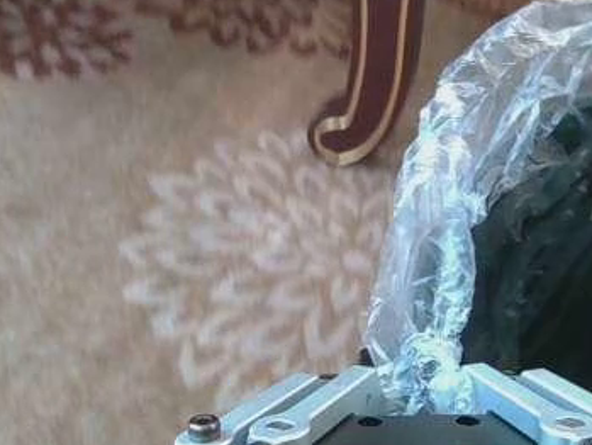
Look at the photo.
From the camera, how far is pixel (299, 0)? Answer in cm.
around 110.1 cm
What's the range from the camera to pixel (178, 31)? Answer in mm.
around 951 mm
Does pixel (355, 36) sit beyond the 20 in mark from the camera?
yep
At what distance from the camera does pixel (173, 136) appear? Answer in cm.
around 78.8 cm
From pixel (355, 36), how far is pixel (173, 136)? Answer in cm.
around 24.0 cm
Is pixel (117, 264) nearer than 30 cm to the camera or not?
nope
